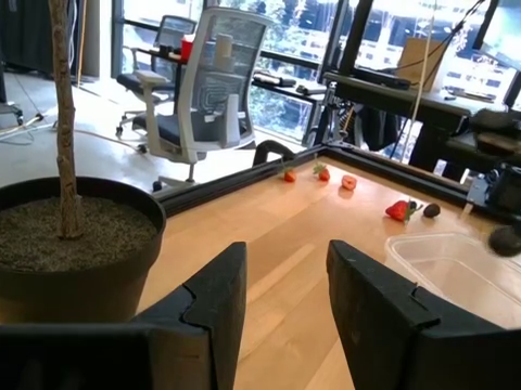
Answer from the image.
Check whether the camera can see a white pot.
No.
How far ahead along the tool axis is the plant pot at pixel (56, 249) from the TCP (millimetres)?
104 mm.
